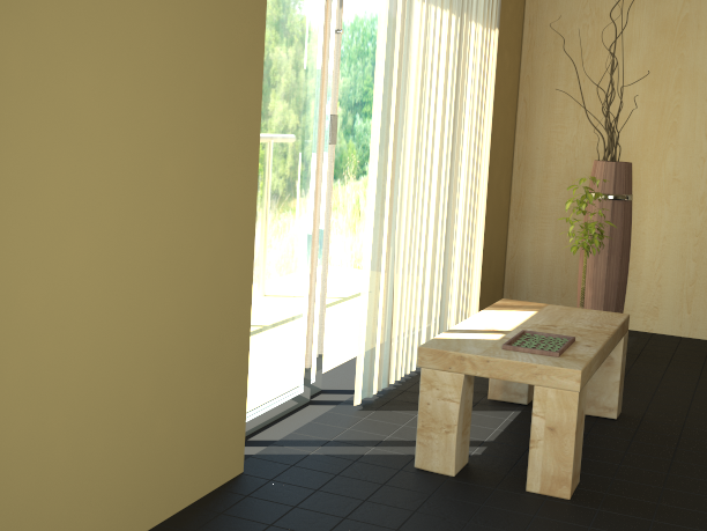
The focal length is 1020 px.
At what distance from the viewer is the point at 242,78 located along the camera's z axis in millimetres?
2915

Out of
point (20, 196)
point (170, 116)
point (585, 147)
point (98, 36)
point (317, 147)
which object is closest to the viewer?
point (20, 196)

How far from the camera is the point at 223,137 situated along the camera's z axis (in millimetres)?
2854

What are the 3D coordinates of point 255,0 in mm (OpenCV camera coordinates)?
(-284, -769, 2941)

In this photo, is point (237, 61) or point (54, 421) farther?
point (237, 61)

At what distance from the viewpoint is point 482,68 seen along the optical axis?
16.7ft

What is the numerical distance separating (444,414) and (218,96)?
1242 mm

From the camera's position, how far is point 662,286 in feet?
19.2

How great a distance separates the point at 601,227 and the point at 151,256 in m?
3.00

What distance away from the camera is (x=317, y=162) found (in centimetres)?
387

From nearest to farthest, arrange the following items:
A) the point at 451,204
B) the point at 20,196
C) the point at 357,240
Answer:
1. the point at 20,196
2. the point at 451,204
3. the point at 357,240

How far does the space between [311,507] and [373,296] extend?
4.06 feet

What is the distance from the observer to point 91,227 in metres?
2.33

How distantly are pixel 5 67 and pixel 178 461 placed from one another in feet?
4.13

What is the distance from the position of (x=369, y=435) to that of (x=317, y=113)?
1.20 metres

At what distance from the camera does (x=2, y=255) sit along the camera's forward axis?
6.78 ft

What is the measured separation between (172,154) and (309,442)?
1.32 m

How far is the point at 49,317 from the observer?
2229 mm

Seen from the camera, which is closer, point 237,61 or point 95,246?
point 95,246

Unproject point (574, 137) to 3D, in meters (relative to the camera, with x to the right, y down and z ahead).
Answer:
(1.28, -0.74, 5.95)

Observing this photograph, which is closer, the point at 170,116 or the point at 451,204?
the point at 170,116

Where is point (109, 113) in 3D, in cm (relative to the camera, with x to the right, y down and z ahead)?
(-57, -35, 235)

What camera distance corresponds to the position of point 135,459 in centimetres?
262
